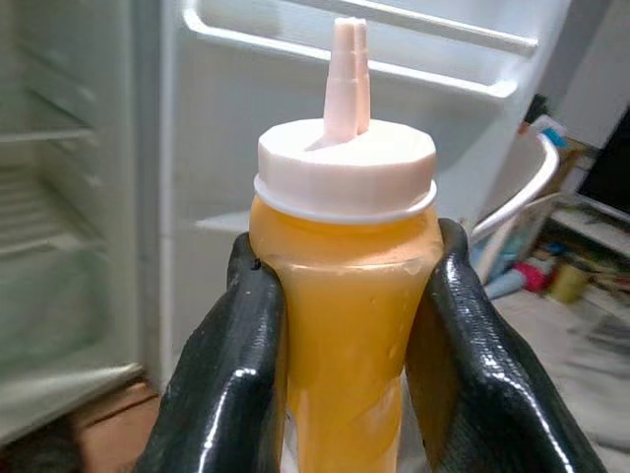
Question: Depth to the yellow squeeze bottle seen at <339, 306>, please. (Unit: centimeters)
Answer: 6.9

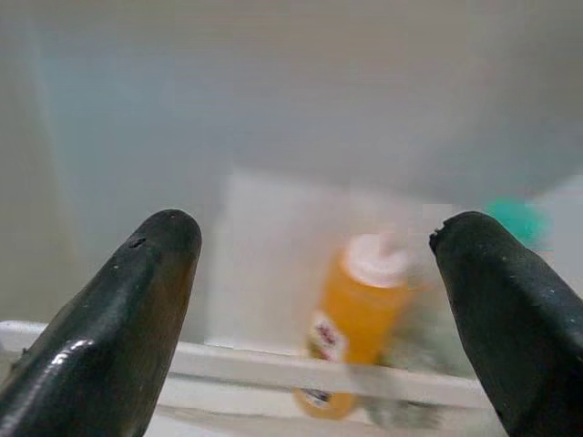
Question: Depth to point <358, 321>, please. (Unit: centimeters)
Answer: 20.8

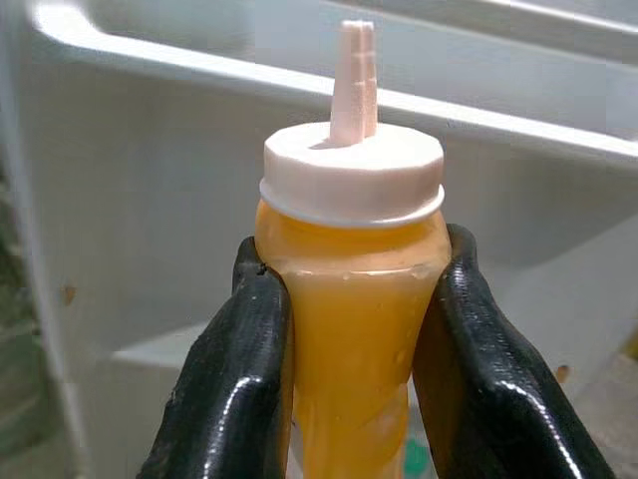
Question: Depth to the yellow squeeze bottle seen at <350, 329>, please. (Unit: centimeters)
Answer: 7.2

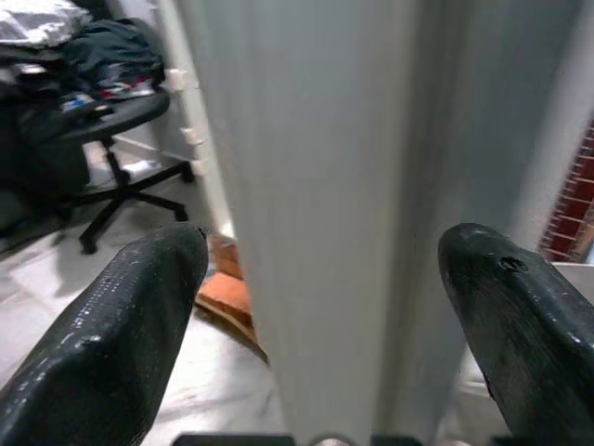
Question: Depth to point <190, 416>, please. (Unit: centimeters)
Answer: 85.1

